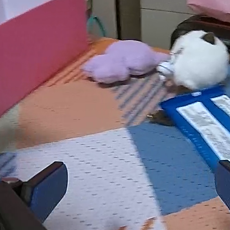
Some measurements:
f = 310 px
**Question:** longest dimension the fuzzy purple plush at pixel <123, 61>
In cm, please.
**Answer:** Probably 10.2 centimetres.

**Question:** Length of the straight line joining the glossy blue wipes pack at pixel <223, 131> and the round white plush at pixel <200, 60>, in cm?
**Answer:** 9.8 centimetres or so.

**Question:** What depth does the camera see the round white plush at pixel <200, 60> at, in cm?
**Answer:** It's 35.5 centimetres away.

